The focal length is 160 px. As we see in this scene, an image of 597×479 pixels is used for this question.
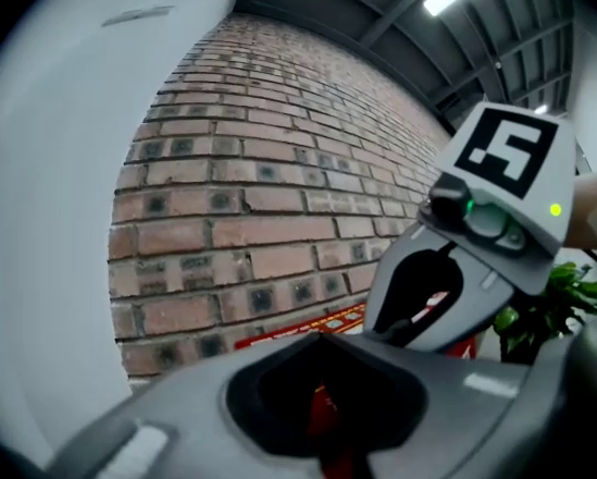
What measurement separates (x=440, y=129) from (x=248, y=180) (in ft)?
9.03

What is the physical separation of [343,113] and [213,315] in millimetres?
698

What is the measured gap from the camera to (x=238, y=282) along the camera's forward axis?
250 mm

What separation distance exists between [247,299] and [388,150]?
0.70 m

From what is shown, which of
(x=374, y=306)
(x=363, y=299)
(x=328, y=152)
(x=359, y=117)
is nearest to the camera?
(x=374, y=306)

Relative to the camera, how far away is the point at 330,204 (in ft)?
1.19

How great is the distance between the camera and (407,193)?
0.52m

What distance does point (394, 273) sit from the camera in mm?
115

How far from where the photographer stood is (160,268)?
0.21 m

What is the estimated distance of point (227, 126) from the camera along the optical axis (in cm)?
31.9

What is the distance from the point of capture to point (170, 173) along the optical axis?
0.25 m

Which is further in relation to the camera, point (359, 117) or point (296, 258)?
point (359, 117)

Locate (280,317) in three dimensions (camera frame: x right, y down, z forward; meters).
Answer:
(-0.033, 0.130, 0.258)

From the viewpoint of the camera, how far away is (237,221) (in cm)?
27.5

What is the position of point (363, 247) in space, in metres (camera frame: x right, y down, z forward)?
(0.153, 0.018, 0.366)

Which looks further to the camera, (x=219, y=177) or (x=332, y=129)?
(x=332, y=129)

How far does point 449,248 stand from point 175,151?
16.65 inches

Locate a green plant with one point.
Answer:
(551, 304)
